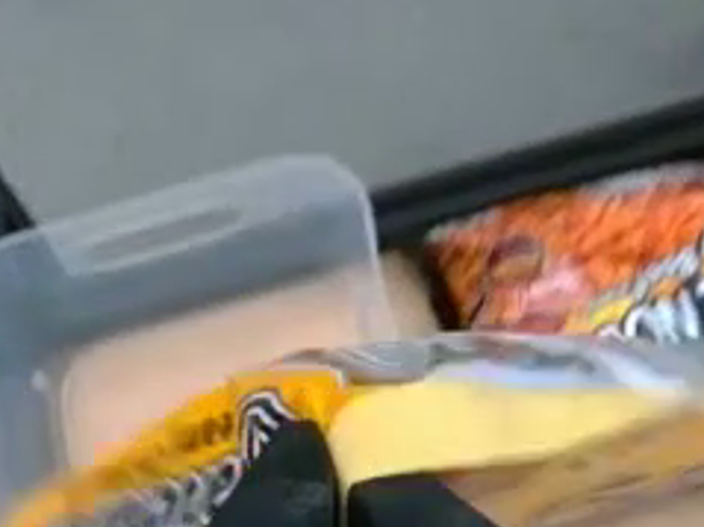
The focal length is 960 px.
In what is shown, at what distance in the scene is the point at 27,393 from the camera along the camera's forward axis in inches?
13.83

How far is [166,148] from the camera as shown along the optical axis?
1404 mm

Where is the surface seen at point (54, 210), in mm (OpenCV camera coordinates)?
(-439, -78, 1367)

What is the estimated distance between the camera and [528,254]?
0.344 metres

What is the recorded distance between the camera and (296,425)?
3.92 inches

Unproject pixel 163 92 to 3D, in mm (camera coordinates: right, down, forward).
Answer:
(-292, -261, 1450)

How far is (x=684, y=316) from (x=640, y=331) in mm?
15

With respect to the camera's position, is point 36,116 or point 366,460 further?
point 36,116

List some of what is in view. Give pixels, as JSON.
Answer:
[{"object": "clear tub", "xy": [148, 319]}]

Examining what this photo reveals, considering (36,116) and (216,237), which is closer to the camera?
(216,237)

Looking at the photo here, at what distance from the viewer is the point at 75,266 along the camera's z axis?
1.067 feet

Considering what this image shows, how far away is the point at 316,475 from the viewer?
8.5 cm

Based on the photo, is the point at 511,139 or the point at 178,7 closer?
the point at 511,139

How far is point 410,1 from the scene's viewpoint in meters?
1.495

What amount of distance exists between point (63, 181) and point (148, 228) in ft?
3.721

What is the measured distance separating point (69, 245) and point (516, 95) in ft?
3.820

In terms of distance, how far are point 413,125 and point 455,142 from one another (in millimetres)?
66

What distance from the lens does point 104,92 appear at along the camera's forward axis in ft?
4.779
